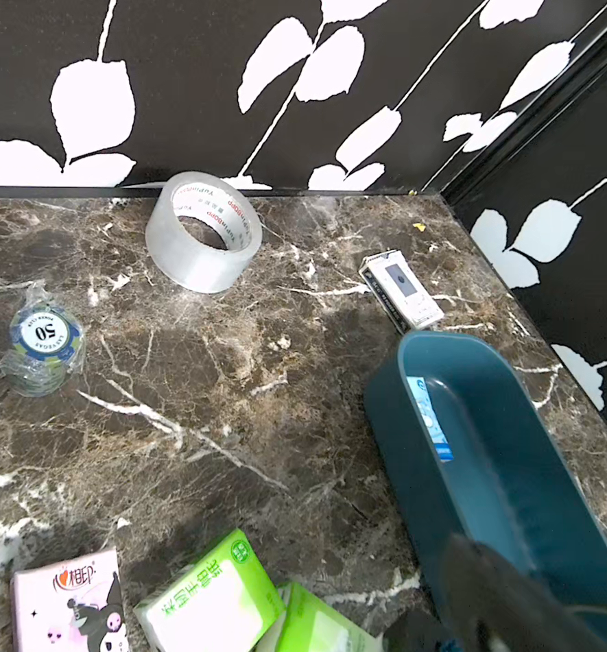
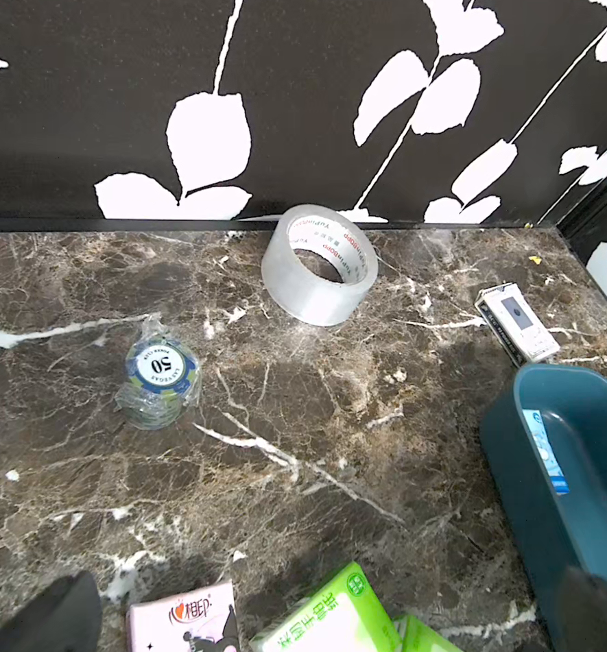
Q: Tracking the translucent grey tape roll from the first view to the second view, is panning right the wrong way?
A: no
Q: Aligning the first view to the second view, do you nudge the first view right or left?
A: right
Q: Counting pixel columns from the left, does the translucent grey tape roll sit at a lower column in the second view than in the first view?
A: no
